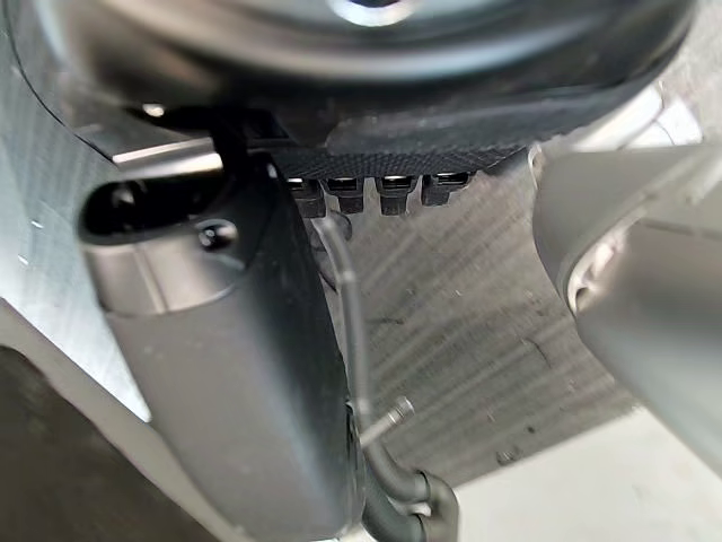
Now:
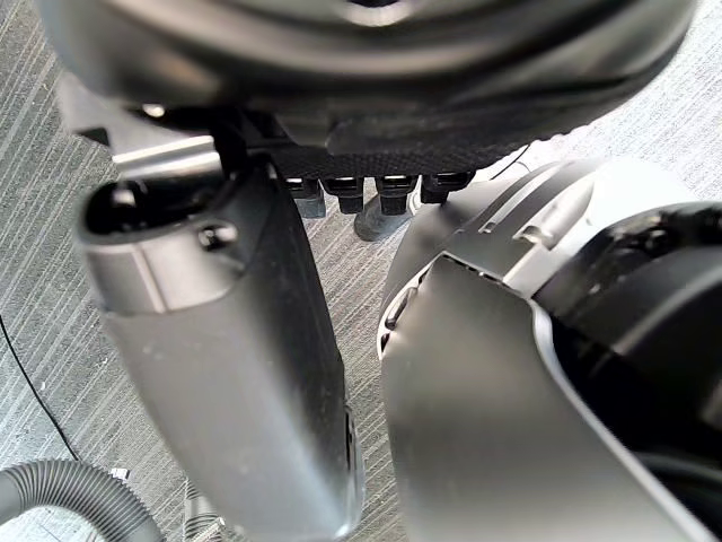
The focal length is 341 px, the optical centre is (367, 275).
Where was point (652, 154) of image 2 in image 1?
out of view
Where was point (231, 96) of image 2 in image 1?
on the gripper
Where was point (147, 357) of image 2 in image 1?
on the gripper
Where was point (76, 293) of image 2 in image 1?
hidden
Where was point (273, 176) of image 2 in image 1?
on the gripper
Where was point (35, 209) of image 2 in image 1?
hidden
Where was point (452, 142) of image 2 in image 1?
on the gripper
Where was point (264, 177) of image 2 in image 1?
on the gripper
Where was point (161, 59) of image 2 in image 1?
on the gripper
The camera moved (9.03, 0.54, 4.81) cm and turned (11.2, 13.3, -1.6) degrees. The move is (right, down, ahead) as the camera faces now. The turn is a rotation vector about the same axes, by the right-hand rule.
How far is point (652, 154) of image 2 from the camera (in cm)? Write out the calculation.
In image 1: out of view, so can't triangulate
Estimated depth: about 53.6 cm
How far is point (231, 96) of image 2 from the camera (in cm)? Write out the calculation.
In image 1: it moves with the camera, so can't triangulate
Estimated depth: about 4.5 cm
